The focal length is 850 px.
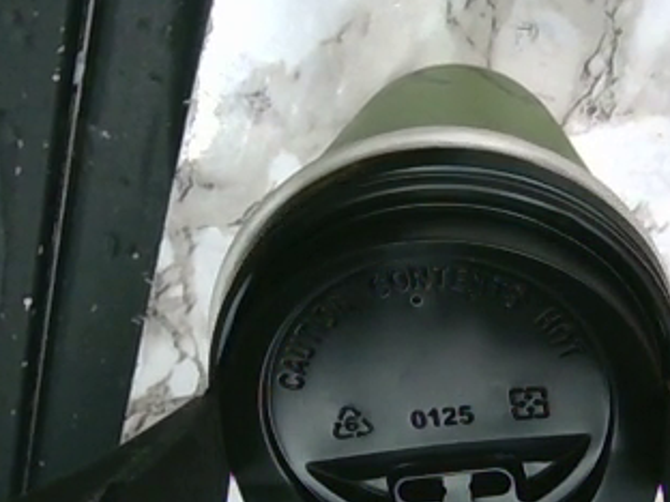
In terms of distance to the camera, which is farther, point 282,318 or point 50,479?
point 50,479

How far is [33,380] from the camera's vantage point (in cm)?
32.1

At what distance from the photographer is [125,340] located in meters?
0.306

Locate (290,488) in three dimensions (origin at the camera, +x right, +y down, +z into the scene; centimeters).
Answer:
(-0.8, 4.1, 14.9)

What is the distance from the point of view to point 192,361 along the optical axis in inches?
11.99

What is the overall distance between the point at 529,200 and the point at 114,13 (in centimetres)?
16.7

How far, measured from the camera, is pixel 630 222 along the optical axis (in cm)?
13.9

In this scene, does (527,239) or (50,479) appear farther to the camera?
(50,479)

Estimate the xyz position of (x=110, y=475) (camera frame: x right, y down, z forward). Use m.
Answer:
(-0.027, 0.028, 0.109)

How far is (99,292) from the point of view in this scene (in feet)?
0.985

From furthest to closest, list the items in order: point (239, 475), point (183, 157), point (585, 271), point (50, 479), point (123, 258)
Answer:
point (50, 479), point (123, 258), point (183, 157), point (239, 475), point (585, 271)

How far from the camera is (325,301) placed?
0.445 ft

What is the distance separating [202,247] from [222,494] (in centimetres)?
15.0

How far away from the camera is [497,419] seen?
0.457 ft

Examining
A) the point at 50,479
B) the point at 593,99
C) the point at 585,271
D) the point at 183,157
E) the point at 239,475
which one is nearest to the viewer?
the point at 585,271

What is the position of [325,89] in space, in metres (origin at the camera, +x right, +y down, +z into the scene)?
(-0.002, -0.047, 0.254)

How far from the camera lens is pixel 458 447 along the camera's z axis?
14.2 cm

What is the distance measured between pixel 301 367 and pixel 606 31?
148 mm

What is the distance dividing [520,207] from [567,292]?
1.6 centimetres

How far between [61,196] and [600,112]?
0.171 m

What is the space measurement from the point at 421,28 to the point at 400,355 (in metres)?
0.132

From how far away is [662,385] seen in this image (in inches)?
5.31

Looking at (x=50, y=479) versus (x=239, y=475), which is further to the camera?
(x=50, y=479)
